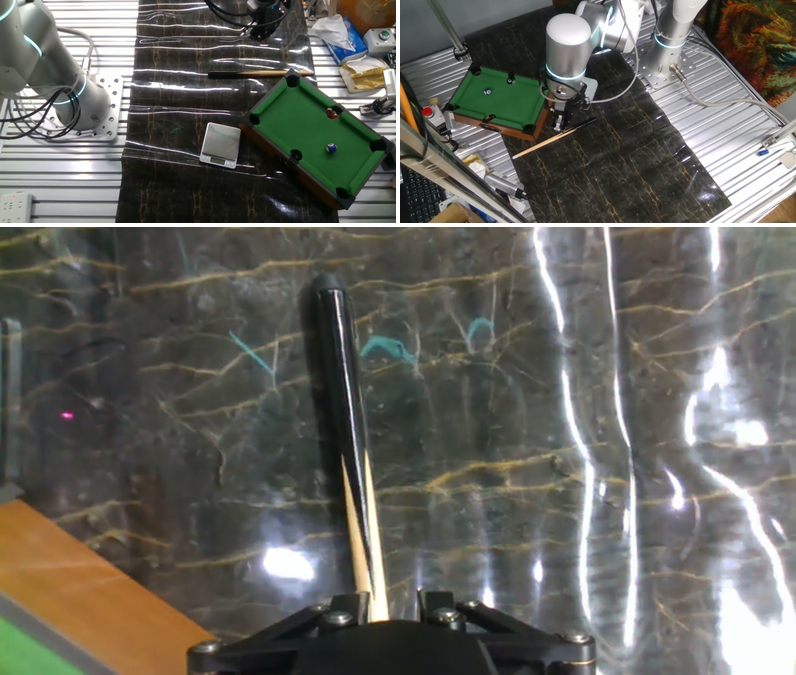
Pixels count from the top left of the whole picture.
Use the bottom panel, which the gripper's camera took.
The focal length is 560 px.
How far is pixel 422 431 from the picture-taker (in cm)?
30.6

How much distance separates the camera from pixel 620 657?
0.321 meters

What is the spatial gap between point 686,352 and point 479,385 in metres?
0.113

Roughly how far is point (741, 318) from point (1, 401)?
39.7 centimetres

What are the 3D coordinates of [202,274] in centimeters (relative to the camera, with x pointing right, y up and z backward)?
(-10.4, 8.9, -29.4)

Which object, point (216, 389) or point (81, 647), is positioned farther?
point (216, 389)

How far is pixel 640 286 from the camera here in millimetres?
299

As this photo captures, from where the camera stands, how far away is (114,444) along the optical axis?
0.993 ft

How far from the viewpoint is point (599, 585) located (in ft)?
1.036

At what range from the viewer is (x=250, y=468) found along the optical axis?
0.997 feet

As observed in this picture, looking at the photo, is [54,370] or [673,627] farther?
[673,627]

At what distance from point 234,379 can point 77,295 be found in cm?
9.2

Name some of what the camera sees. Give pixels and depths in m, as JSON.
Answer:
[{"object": "cue", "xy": [343, 389], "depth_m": 0.296}]

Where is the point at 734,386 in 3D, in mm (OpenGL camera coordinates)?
(180, 32, -306)

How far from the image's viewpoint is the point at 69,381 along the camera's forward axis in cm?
30.0

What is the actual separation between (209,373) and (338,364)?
0.069 m

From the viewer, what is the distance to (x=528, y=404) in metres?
0.305

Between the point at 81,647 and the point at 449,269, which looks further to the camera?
the point at 449,269
